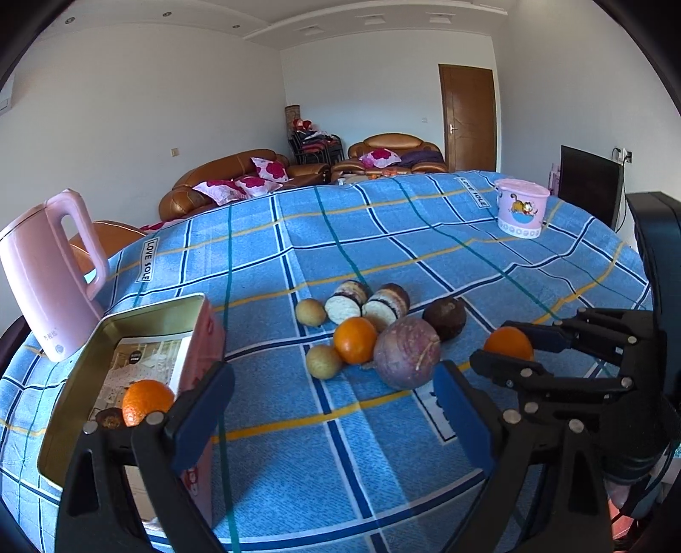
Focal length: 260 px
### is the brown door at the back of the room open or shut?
the door is shut.

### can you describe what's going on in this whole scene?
a table with a blue checked cloth has fruit and vegetables grouped in the middle, with a pink-sided box and a pink jug on the left and a small pink container further back. black robot grippers reach in from the lower edges, and the one on the right is by an orange fruit. behind the table there's a living room with brown sofas, patterned cushions and a dark screen.

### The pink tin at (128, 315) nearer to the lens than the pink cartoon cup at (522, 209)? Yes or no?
yes

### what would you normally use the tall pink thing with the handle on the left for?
it looks like a kettle or jug, so it's for holding and pouring water or other drinks.

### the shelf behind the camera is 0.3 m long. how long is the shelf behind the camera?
0.3 m

